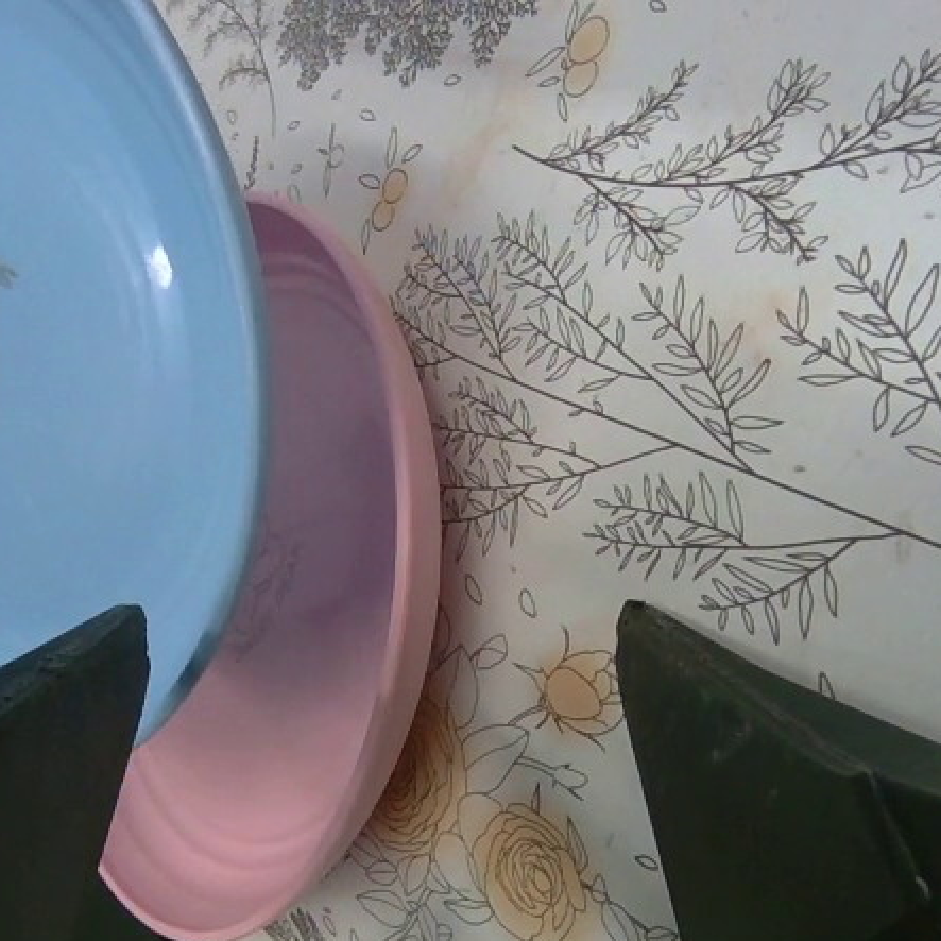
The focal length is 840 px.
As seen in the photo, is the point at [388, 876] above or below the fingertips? Below
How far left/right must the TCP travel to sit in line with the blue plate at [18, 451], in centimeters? left 8.1
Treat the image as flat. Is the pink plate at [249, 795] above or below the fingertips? Below
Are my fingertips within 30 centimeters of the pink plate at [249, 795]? Yes
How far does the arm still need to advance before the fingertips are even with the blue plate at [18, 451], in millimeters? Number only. 49
